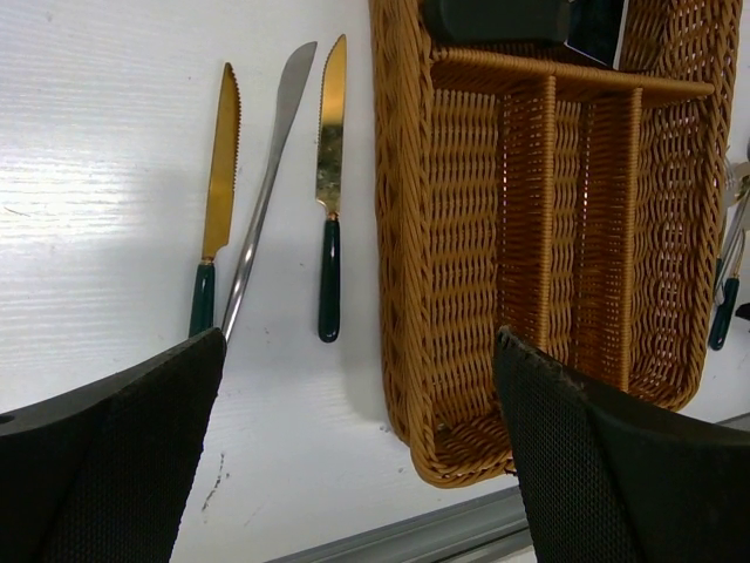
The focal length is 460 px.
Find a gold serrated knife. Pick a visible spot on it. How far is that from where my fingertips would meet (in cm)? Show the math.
Where the fingertips would meet: pixel (356, 337), depth ≈ 14.9 cm
Gold serrated knife: pixel (334, 76), depth ≈ 28.7 cm
Ahead = object depth − fingertip depth = 28.7 − 14.9 = 13.8 cm
Right of the fingertips ≈ -1.9 cm
Down from the fingertips ≈ -14.7 cm
Distance = √(ahead² + right² + down²) = √(13.8² + (-1.9)² + (-14.7)²) = 20.3 cm
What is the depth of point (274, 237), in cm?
28.8
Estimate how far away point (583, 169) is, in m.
0.373
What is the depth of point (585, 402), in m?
0.087
